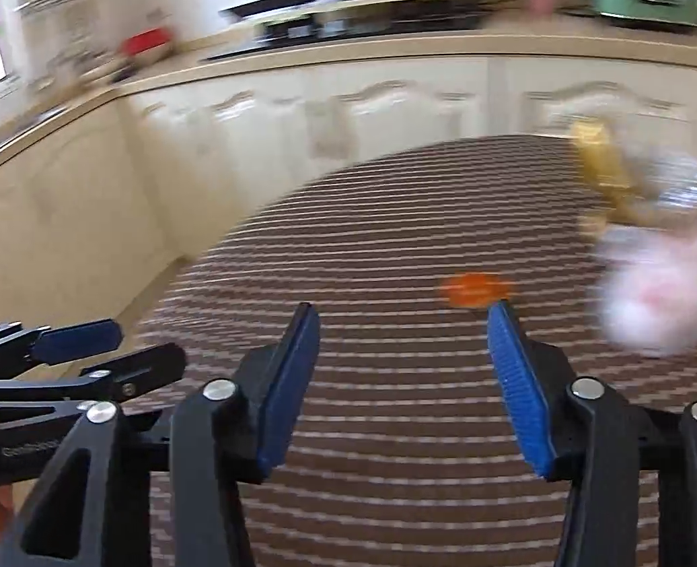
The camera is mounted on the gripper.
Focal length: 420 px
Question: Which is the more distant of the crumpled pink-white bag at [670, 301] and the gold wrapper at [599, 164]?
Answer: Looks like the gold wrapper.

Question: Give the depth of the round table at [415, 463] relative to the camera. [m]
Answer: The depth is 0.193 m.

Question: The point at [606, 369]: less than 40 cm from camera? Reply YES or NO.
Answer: YES

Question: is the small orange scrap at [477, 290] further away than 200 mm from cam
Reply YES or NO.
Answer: YES

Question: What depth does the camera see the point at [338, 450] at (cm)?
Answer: About 20.8 cm.

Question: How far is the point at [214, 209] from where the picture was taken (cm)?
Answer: It's roughly 129.4 cm from the lens.

